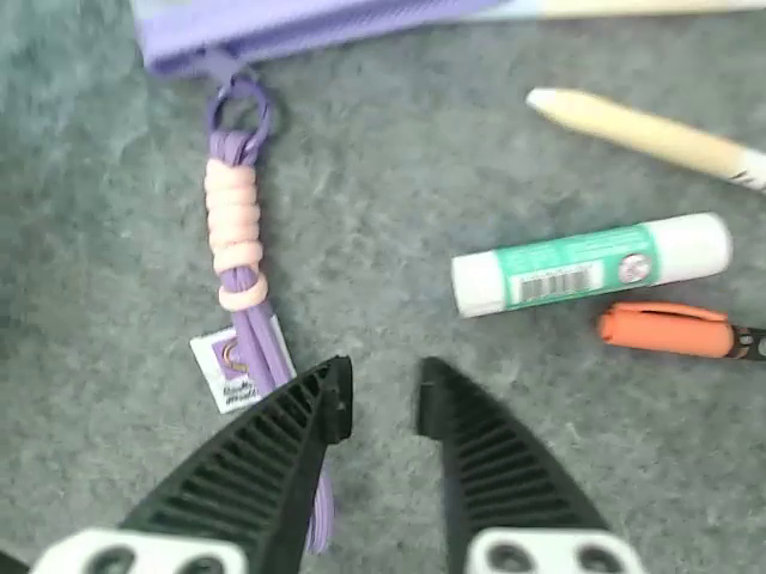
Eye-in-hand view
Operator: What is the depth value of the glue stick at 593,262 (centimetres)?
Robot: 16.7 cm.
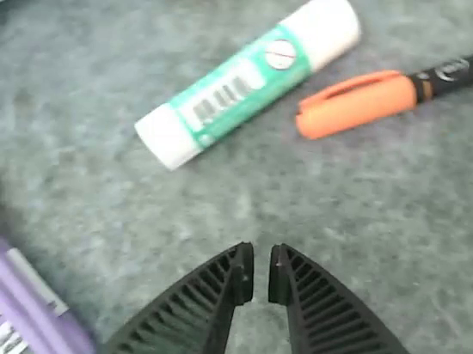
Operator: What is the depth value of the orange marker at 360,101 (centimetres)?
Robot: 13.2 cm.
